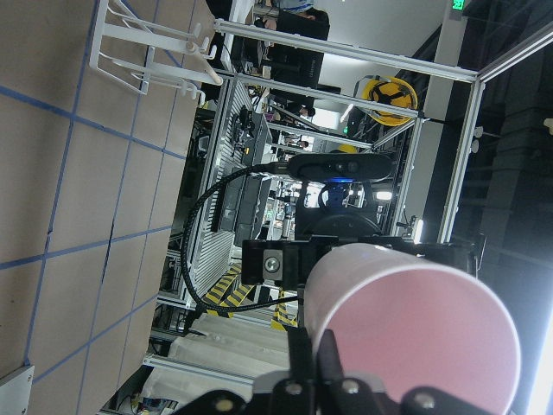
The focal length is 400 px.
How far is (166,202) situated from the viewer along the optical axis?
4.155 ft

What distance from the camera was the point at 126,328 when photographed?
1.16 m

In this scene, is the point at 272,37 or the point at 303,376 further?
the point at 272,37

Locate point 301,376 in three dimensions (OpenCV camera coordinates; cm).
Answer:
(0.6, 5.1, 12.0)

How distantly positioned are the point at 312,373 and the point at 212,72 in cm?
76.2

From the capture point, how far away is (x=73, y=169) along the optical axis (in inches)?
27.97

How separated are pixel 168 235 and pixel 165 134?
1.296ft

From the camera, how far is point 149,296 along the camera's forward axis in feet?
4.33

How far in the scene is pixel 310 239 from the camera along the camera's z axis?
309mm

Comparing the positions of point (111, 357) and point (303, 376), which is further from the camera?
point (111, 357)

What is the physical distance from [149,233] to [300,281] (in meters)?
0.96

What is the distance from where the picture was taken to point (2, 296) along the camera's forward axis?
1.947 feet

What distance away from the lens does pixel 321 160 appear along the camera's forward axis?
31.2 cm

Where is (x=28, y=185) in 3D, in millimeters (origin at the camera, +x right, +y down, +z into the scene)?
(-377, -32, 597)

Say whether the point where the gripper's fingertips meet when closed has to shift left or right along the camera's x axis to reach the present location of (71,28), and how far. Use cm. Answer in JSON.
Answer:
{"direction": "left", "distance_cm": 33.3}

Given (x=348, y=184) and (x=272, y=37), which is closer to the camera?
(x=348, y=184)

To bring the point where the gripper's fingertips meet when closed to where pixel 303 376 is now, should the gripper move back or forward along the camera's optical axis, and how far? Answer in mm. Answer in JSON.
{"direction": "back", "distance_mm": 41}

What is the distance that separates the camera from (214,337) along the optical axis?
2.02 meters

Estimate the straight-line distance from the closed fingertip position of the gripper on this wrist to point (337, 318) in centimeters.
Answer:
5.8

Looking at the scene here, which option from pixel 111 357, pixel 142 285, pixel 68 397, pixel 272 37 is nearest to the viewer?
pixel 68 397

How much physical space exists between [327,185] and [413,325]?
14.4cm

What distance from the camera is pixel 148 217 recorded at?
1137mm

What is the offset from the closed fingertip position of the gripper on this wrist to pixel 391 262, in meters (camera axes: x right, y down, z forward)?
(0.032, -0.037, -0.003)

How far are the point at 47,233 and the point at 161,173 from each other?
20.11 inches

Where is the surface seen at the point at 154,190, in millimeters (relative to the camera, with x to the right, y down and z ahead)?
(-358, -46, 1135)

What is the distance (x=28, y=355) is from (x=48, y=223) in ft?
0.79

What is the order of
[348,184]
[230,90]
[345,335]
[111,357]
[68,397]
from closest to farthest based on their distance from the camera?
[345,335] < [348,184] < [68,397] < [111,357] < [230,90]
